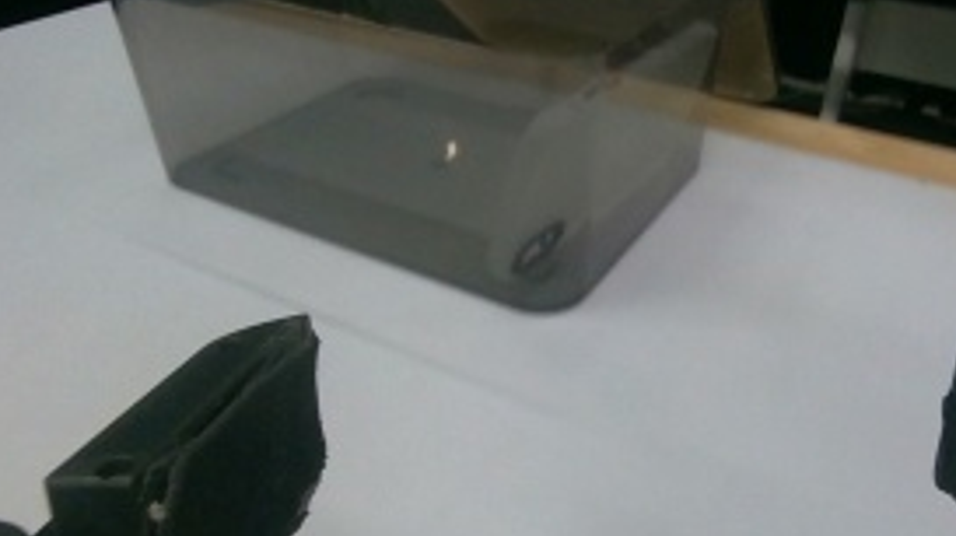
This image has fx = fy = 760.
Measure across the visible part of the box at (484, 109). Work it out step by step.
True span ≈ 25.1 cm
Edges: (133, 67), (699, 136)
Span in pixels = √((699 − 133)² + (136 − 67)²) = 570 px
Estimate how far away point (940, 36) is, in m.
1.532
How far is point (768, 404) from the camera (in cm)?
25.5
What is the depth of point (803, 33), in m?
1.696
